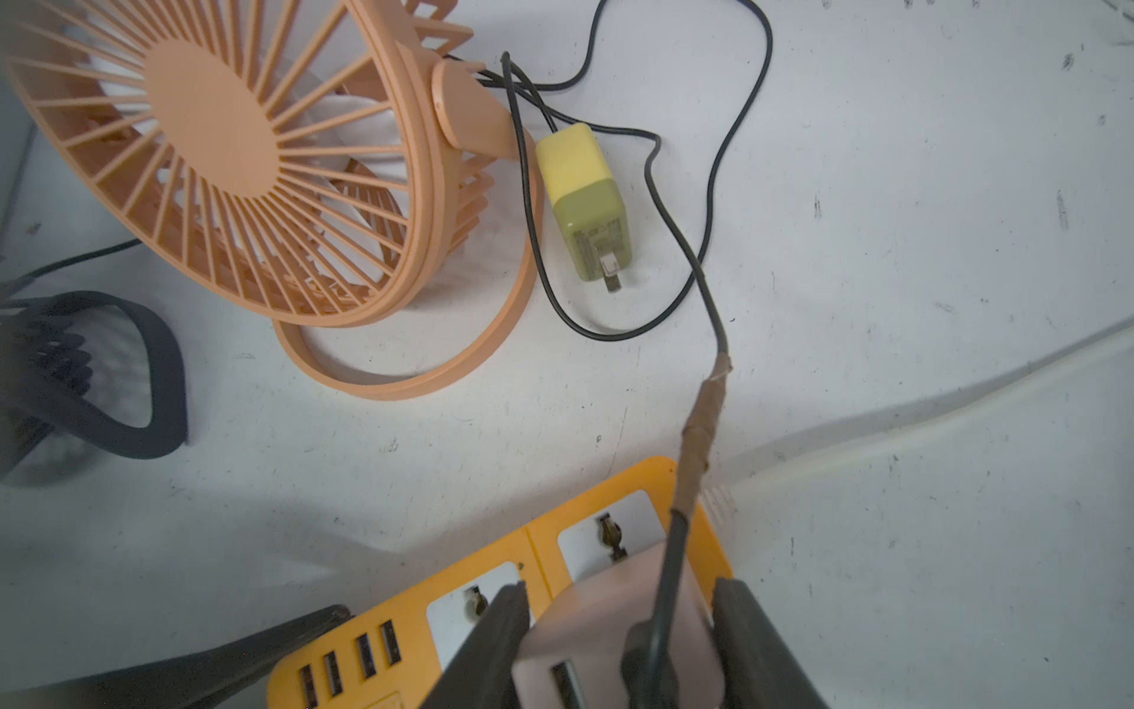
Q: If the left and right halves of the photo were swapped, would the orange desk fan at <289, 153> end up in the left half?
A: No
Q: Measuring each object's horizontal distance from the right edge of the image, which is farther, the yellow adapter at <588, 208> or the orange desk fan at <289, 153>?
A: The orange desk fan
